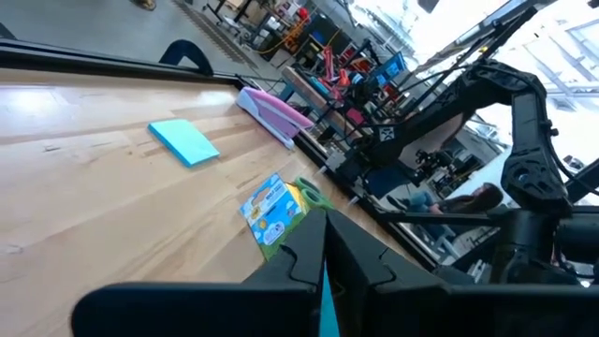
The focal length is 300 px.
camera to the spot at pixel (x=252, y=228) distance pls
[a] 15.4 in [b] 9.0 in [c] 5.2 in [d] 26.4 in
a

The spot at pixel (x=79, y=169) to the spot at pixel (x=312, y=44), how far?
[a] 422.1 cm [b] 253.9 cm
a

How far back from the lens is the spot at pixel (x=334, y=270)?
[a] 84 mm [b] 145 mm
a

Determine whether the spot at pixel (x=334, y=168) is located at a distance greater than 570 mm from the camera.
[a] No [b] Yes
b

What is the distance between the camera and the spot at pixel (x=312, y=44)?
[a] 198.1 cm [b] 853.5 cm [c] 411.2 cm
c

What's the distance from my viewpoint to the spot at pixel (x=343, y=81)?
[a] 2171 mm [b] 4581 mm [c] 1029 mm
a

